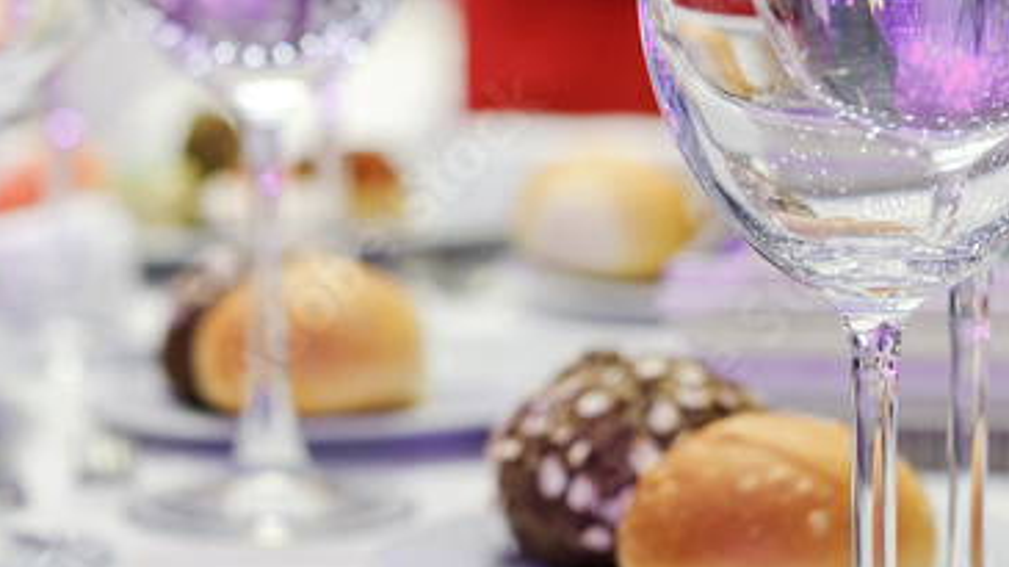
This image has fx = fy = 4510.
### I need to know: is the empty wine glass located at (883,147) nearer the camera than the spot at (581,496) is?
Yes.

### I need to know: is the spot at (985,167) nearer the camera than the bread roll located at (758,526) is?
Yes.

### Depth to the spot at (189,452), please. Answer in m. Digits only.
1.192

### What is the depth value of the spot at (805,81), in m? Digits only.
0.769

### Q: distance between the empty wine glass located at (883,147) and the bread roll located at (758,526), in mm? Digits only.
176

